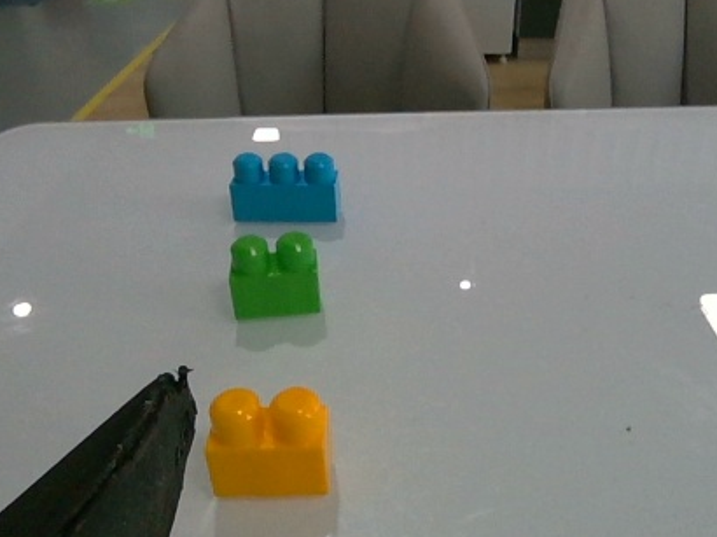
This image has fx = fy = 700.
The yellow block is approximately 6.5 cm in width.
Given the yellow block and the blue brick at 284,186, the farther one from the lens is the blue brick.
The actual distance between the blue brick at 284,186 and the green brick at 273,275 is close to 14.0 cm.
